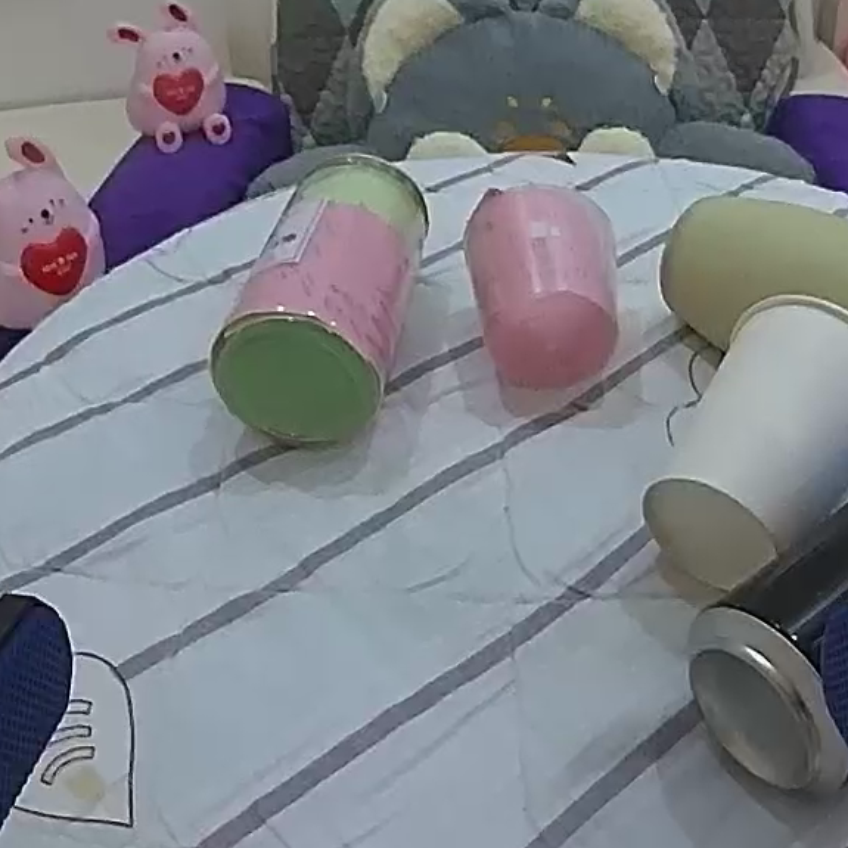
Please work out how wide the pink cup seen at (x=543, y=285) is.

A grasp on the pink cup seen at (x=543, y=285) requires a jaw opening of about 5.6 cm.

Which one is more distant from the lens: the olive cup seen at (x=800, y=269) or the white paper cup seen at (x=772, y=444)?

Between the olive cup seen at (x=800, y=269) and the white paper cup seen at (x=772, y=444), the greater distance from the camera belongs to the olive cup.

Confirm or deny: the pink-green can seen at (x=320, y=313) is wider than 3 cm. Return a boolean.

true

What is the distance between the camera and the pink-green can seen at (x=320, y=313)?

Relative to the camera, the pink-green can seen at (x=320, y=313) sits at a depth of 32.2 cm.

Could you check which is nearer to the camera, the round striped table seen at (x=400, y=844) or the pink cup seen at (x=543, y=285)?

Depth-wise, of the round striped table seen at (x=400, y=844) and the pink cup seen at (x=543, y=285), the nearer is the round striped table.

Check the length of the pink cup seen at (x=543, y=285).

Lengthwise, the pink cup seen at (x=543, y=285) comes in at around 8.8 cm.

